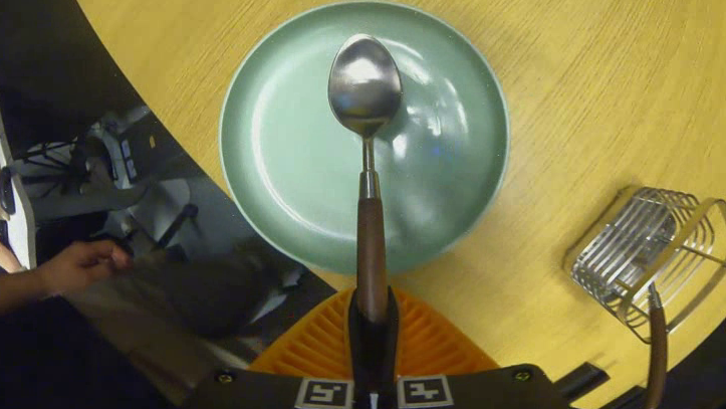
i need the depth for the spot at pixel x=578, y=15
185 mm.
need distance the plate at x=278, y=139 to the spot at pixel x=578, y=15
278 mm.
How far does the camera sit from the plate at x=278, y=139?
241 mm.
Which is more close to camera, the spot at pixel x=233, y=222 or the spot at pixel x=518, y=173?
The spot at pixel x=518, y=173.
Based on this photo, what's the distance between the spot at pixel x=457, y=15 and the spot at pixel x=514, y=71?
67 mm.
